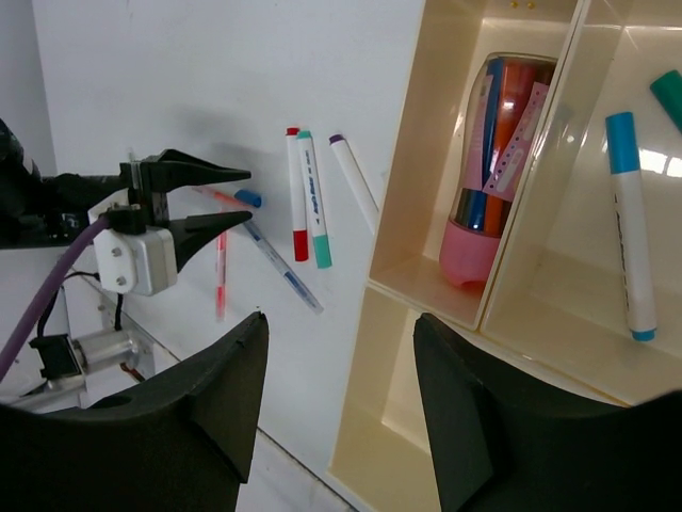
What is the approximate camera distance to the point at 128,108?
567 mm

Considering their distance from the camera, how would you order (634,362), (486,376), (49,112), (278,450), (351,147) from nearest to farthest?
(486,376) → (634,362) → (351,147) → (278,450) → (49,112)

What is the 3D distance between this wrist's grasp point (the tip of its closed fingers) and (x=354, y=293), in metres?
0.223

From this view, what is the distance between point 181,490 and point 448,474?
0.063 meters

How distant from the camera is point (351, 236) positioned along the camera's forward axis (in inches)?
14.17

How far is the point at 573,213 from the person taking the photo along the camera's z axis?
9.51 inches

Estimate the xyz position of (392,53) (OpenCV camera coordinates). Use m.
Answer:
(0.031, -0.148, 0.297)

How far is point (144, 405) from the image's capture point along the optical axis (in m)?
0.071

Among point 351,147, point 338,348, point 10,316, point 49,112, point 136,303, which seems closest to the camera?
point 351,147

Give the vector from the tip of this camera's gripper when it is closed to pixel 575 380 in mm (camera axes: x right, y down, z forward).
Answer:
(110, 34, 47)

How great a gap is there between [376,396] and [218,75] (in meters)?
0.349

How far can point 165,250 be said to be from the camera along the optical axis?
0.279 metres

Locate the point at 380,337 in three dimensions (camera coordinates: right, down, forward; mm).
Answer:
(23, 55, 301)

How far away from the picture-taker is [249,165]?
0.426 m

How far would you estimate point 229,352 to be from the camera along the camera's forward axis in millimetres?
104

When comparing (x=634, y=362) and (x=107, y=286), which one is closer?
(x=634, y=362)

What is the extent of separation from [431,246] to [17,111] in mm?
898

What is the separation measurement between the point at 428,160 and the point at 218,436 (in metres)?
0.214

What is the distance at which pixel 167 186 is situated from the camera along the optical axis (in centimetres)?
31.7

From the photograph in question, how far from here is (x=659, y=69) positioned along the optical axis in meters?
0.204

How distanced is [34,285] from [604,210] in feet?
3.556

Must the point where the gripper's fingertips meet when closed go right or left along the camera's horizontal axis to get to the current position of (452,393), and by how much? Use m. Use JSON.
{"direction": "right", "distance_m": 0.027}

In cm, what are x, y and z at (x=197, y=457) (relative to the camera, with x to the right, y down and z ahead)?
(-2.8, 3.6, 7.7)

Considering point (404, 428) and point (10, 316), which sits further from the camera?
point (10, 316)

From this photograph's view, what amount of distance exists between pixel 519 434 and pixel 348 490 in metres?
0.284

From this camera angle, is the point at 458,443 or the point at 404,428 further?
the point at 404,428

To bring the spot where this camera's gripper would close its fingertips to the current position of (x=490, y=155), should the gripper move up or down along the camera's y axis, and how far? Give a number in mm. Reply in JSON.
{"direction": "up", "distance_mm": 78}
